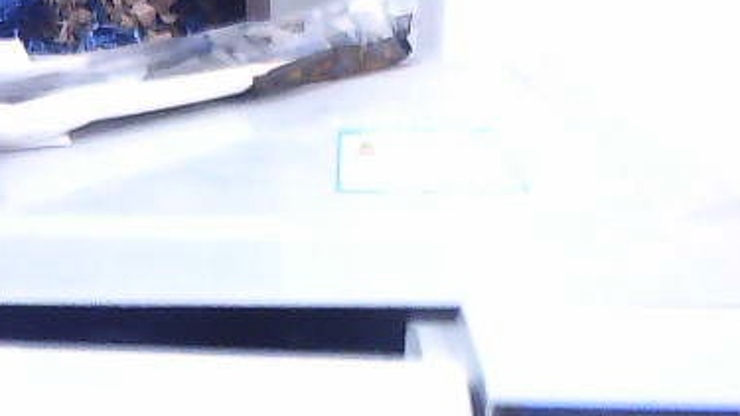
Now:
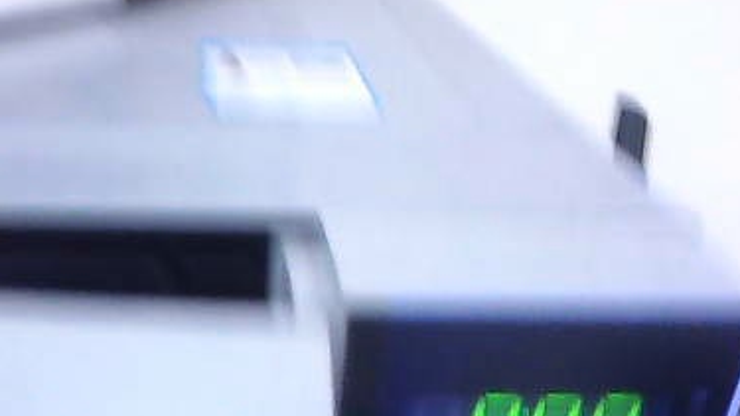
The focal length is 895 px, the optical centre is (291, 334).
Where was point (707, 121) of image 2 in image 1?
out of view
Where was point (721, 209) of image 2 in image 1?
out of view
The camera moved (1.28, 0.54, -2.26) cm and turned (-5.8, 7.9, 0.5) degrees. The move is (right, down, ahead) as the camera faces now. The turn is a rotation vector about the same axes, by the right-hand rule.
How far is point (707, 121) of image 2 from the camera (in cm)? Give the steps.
Same point in image 1: out of view, so can't triangulate
Estimated depth ≈ 62.3 cm
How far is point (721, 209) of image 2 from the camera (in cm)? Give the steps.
Same point in image 1: out of view, so can't triangulate
Estimated depth ≈ 66.1 cm
